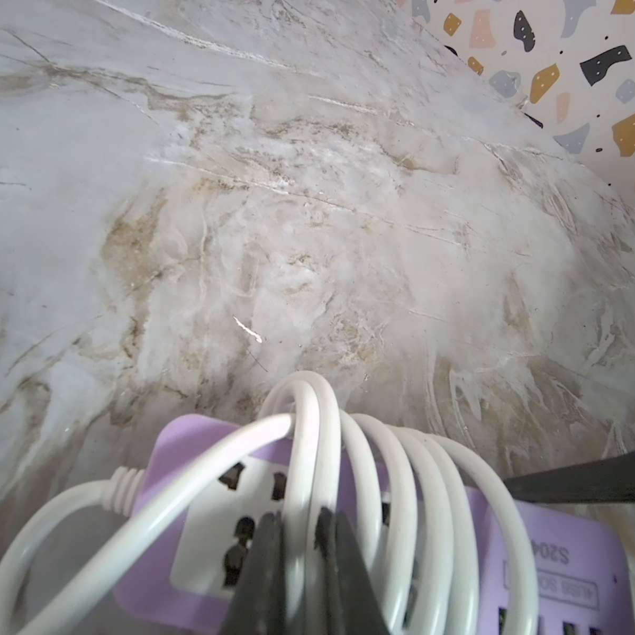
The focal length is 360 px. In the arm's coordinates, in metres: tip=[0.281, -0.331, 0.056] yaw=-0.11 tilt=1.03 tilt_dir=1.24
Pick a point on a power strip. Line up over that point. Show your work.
Power strip: pixel (567, 549)
Going straight down, the gripper lands at: (306, 532)
Gap right in the picture ~ 0.084 m
Gap up in the picture ~ -0.005 m
Picture right, in the arm's axes = (cos(yaw), sin(yaw)) = (cos(-0.11), sin(-0.11)) = (0.994, -0.110)
Picture up, in the arm's axes = (-sin(yaw), cos(yaw)) = (0.110, 0.994)
Move = gap right * picture right + gap up * picture up = 0.084 * (0.994, -0.110) + (-0.005) * (0.110, 0.994) = (0.083, -0.014) m
Goal = tip + move = (0.281, -0.331) + (0.083, -0.014) = (0.364, -0.345) m
Length of the move = sqrt(0.083**2 + (-0.014)**2) = 0.084 m
Lined up already (within 0.02 m)? 0.084 >= 0.02, so no
